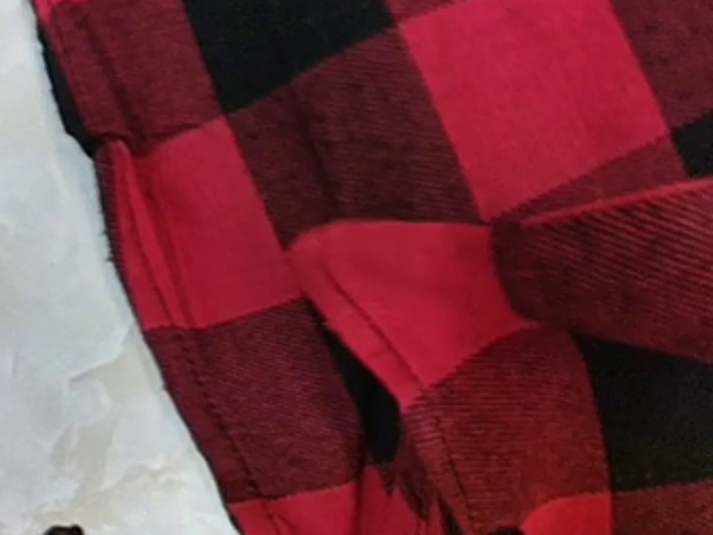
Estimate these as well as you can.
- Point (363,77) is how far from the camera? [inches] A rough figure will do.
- Roughly 5 inches from the viewpoint.
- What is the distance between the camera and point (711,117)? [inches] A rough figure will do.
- It's about 5 inches away.
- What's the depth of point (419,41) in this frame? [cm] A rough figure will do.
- 13 centimetres, roughly.
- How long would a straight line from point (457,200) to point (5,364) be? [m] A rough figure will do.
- ~0.12 metres
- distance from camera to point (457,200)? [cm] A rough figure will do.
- Approximately 13 centimetres.
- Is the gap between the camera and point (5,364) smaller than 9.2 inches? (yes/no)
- yes
